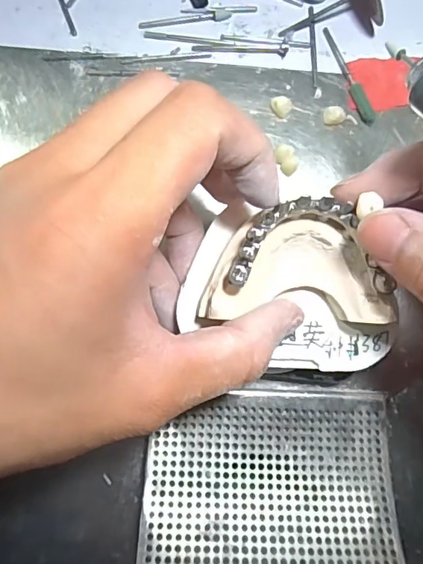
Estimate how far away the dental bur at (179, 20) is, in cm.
23.4
